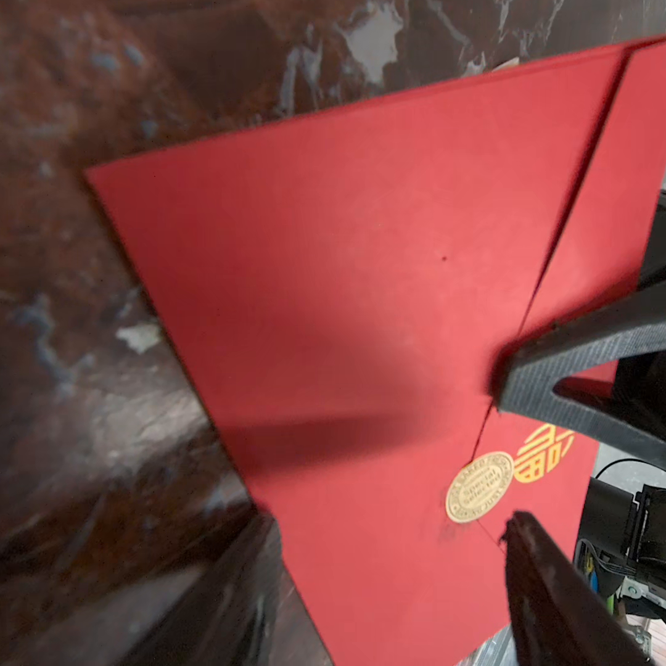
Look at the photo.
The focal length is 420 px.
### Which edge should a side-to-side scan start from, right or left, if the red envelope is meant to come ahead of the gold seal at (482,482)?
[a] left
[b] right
[a]

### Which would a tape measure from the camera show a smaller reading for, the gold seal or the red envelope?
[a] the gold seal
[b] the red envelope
[b]

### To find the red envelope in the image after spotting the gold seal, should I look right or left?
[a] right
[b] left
[b]

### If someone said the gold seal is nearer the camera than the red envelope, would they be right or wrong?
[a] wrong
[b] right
[a]

